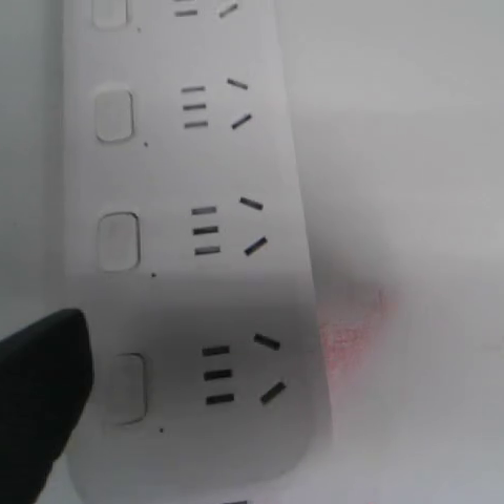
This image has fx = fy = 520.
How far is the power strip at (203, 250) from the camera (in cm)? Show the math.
True size ≈ 7.3 cm
Opposite edges: (64, 252), (308, 249)
Size in the image = √((308 - 64)² + (252 - 249)²) = 244 px
Depth = focal length × true size / size in the image = 520 × 7.3 / 244 = 15.6 cm
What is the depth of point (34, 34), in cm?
20.8
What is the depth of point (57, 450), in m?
0.108
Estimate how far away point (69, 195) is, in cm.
16.1
